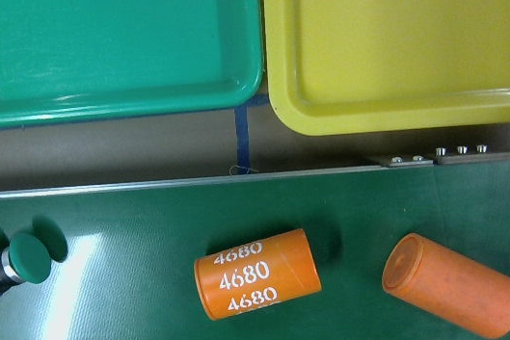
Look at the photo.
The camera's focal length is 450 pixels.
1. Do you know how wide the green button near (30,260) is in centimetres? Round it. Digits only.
4
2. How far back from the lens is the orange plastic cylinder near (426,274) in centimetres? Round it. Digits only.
30
